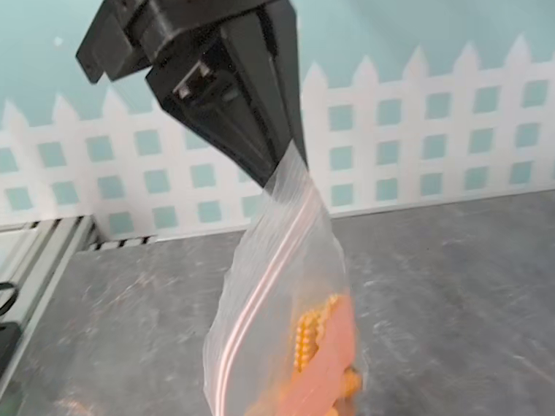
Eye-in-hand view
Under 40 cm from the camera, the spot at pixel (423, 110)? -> no
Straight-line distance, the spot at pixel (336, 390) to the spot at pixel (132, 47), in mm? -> 178 mm
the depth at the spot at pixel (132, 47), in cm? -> About 21 cm from the camera.
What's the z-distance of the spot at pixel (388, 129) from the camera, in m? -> I'd say 0.63 m.
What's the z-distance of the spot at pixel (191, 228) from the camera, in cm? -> The camera is 67 cm from the spot at pixel (191, 228).
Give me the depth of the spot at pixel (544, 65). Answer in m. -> That's 0.61 m.
